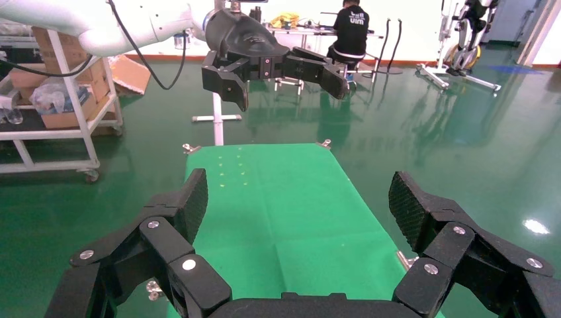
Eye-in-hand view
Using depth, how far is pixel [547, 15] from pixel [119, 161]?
~6.75 m

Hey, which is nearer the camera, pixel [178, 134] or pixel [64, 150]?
pixel [64, 150]

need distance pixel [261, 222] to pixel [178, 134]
~2.04 m

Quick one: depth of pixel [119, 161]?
~2.26 m

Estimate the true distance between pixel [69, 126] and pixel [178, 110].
~1.36 m

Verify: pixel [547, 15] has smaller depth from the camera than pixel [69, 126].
no

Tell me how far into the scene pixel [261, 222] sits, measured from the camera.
~0.89 m

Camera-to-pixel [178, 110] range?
~3.11 m

